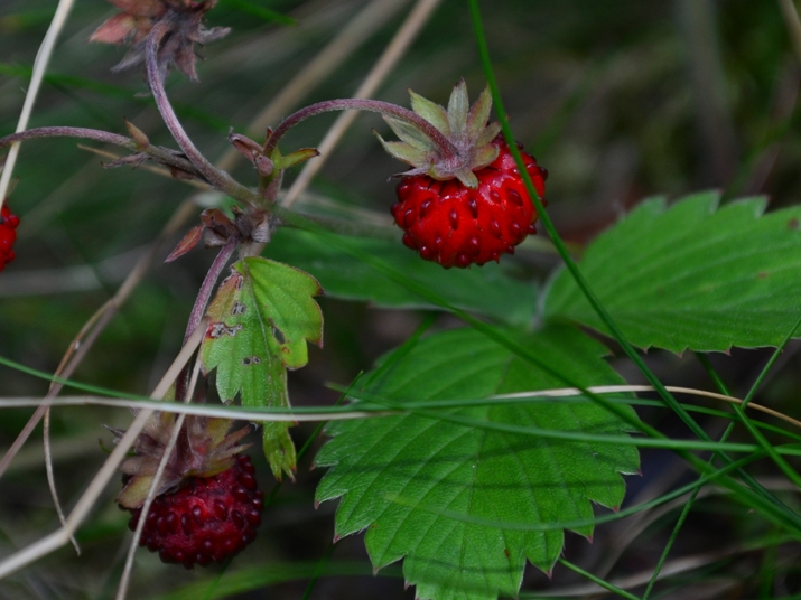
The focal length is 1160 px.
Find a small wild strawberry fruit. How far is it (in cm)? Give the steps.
Pixel: (463, 185)
Edges: (437, 104), (483, 263)
Size in pixels = √((483 - 437)² + (263 - 104)²) = 166 px
Actual size ≈ 1.4 cm
Distance from the camera = focal length × actual size / size in pixels = 1160 × 1.4 / 166 = 9.8 cm
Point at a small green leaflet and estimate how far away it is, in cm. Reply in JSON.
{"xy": [735, 279], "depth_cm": 11.0}
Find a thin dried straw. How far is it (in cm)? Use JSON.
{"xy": [364, 413], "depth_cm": 9.4}
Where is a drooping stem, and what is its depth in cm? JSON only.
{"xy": [100, 137], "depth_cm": 9.5}
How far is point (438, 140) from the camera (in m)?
0.10
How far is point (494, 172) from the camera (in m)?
0.10
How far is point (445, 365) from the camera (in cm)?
11.2
